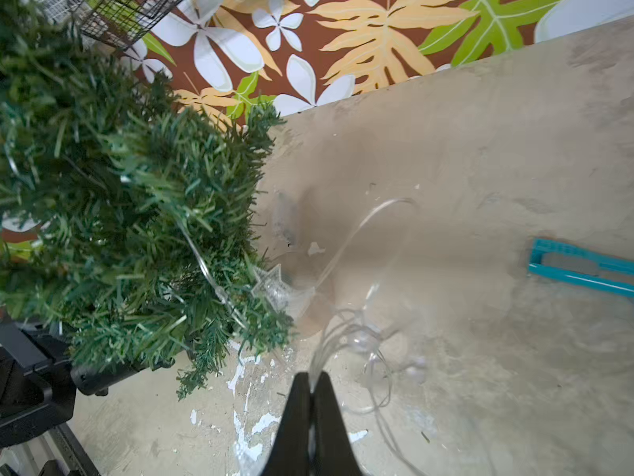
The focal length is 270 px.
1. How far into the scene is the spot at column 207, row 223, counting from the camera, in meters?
About 0.163 meters.
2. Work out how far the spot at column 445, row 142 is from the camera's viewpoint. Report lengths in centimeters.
About 37.9 centimeters.
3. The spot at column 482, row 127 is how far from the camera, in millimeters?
About 362 millimeters.
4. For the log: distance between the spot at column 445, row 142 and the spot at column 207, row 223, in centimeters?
About 34.8 centimeters.
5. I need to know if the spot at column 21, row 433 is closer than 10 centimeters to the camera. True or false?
False.
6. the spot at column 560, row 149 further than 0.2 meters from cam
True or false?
True.
